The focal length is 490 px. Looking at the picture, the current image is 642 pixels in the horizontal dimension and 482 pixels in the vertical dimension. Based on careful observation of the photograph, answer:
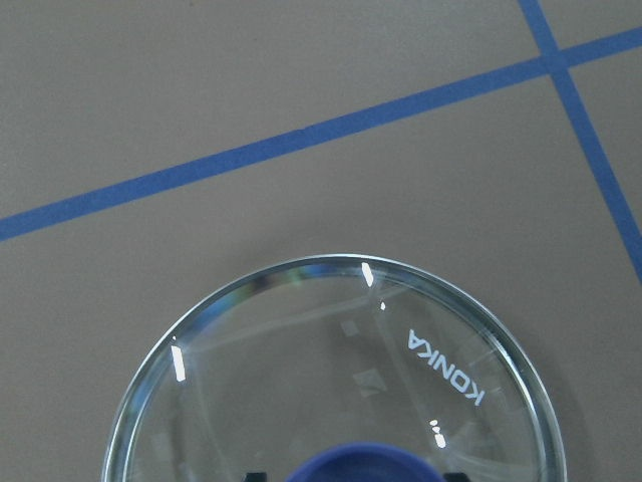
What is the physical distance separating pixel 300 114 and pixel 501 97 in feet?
0.332

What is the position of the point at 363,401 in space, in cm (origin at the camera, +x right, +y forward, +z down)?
(0.1, 21.7, 7.1)

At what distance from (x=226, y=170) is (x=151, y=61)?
68 mm

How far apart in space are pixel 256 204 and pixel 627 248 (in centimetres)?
18.0

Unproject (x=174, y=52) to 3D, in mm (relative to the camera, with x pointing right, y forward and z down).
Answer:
(-94, 244, -94)

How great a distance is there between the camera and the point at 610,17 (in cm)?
25.9

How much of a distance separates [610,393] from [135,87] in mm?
269

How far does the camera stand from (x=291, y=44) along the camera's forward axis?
0.248 m

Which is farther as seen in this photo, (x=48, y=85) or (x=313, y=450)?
(x=48, y=85)

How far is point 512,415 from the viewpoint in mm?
212

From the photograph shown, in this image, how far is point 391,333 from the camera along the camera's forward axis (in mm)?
220

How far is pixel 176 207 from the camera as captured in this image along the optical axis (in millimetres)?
231

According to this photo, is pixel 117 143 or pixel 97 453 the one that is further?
pixel 117 143

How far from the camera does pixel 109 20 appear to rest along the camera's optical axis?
24.5cm

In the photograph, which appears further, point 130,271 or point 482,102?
point 482,102

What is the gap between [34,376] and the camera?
0.215 metres

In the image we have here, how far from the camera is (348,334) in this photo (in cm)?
22.0

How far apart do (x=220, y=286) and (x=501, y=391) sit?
134 mm

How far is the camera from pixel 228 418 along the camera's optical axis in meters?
0.214

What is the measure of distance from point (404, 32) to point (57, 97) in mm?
175

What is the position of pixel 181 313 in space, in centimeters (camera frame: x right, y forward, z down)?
(-8.3, 22.3, 3.3)
